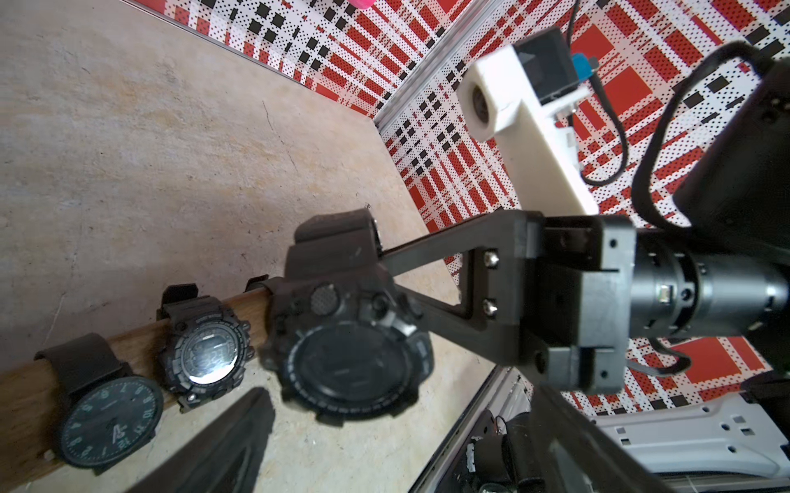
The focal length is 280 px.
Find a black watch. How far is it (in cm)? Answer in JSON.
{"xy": [113, 401], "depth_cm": 14.3}
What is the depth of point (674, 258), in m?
0.130
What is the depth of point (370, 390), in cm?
8.8
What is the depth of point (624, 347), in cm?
10.1
